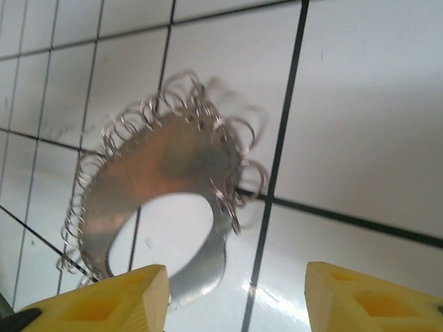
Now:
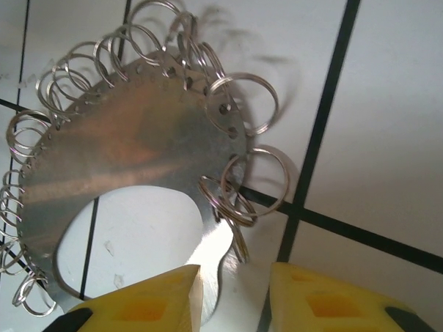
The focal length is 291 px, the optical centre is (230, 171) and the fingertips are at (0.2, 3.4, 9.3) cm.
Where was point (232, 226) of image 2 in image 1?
[231, 213]
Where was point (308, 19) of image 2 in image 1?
[269, 84]
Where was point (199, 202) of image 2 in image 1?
[210, 200]
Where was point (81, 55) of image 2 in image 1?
[131, 110]
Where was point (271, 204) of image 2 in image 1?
[254, 196]
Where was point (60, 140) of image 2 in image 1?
[113, 169]
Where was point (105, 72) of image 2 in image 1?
[147, 121]
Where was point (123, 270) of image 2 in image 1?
[159, 259]
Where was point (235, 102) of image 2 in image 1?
[229, 134]
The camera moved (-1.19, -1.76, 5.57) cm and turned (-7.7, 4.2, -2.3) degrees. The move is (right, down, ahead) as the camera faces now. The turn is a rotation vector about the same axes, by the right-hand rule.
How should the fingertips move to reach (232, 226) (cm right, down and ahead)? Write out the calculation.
In image 1: (231, 213)
Lens distortion: small
Corrected for the turn = (231, 213) rotated by (7.7, -4.2, 2.3) degrees = (209, 173)
Parallax in y = 173 - 226 = -53 px
Pixels from centre = 173 - 171 = 2 px
Depth = (focal length × move down - pixels from centre × move ahead) / parallax = (291 × (-1.76) - 2 × 5.57) / (-53) = (-512.16 - 11.14) / (-53) = -523.3 / (-53) = 9.9 cm
Right of the camera = (x - centre x) × depth / focal length = (232 - 230) × 9.9 / 291 = 0.1 cm
Down from the camera = (y - centre y) × depth / focal length = (226 - 171) × 9.9 / 291 = 1.9 cm
Offset = (right, down, depth) - fingertips = (0.1, 1.9, 9.9) - (0.2, 3.4, 9.3) = (-0.1, -1.5, 0.6) cm
Between the fingers? maybe
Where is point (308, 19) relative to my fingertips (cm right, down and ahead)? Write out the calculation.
In image 1: (269, 84)
Lens distortion: small
Corrected for the turn = (269, 84) rotated by (7.7, -4.2, 2.3) degrees = (253, 42)
Parallax in x = 253 - 308 = -55 px
Pixels from centre = 253 - 230 = 23 px
Depth = (focal length × move right - pixels from centre × move ahead) / parallax = (291 × (-1.19) - 23 × 5.57) / (-55) = (-346.29 - 128.11) / (-55) = -474.4 / (-55) = 8.6 cm
Right of the camera = (x - centre x) × depth / focal length = (308 - 230) × 8.6 / 291 = 2.3 cm
Down from the camera = (y - centre y) × depth / focal length = (19 - 171) × 8.6 / 291 = -4.5 cm
Offset = (right, down, depth) - fingertips = (2.3, -4.5, 8.6) - (0.2, 3.4, 9.3) = (2.1, -7.9, -0.7) cm
Between the fingers? no
